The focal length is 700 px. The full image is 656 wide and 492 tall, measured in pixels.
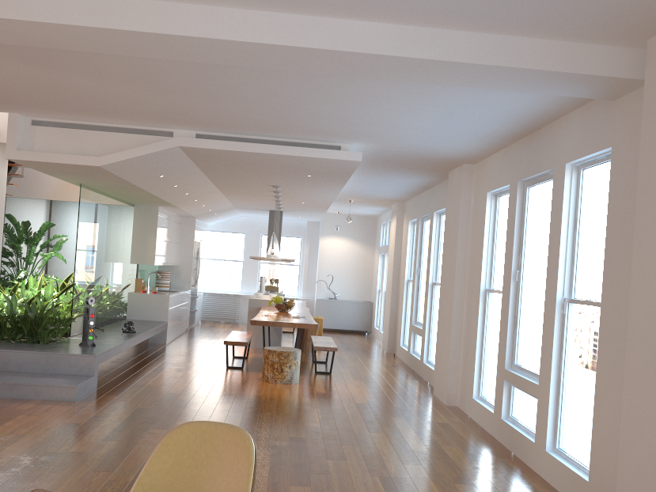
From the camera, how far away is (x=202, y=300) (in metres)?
16.1

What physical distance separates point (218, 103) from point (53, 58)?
1347 mm

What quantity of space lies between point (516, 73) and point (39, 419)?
467 centimetres

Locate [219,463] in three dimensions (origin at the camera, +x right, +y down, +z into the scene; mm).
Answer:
(-453, 908, 2919)

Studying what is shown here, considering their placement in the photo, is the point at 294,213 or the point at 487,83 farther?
the point at 294,213

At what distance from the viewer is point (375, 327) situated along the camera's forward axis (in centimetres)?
1530

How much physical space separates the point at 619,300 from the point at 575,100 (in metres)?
1.48

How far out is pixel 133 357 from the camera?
389 inches

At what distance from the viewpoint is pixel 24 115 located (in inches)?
271

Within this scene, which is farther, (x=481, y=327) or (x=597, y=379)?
(x=481, y=327)

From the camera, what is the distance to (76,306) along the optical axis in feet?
29.0

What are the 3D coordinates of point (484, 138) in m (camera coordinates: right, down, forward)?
(1.42, -0.97, 6.35)

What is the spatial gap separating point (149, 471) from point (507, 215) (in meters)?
4.45

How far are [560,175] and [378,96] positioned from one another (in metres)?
1.49

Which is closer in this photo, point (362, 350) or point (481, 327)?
point (481, 327)

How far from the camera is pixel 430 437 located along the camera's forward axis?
6154 mm

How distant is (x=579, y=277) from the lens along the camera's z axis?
5.02 meters

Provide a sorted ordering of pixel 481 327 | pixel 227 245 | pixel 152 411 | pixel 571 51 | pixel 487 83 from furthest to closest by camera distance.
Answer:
pixel 227 245
pixel 481 327
pixel 152 411
pixel 487 83
pixel 571 51

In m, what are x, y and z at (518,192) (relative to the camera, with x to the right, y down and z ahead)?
(1.70, -0.48, 6.23)

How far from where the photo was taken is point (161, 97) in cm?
569

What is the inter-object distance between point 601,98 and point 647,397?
1928 millimetres

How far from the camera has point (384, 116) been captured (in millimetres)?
5757

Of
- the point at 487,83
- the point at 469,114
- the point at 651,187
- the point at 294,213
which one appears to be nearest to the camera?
the point at 651,187
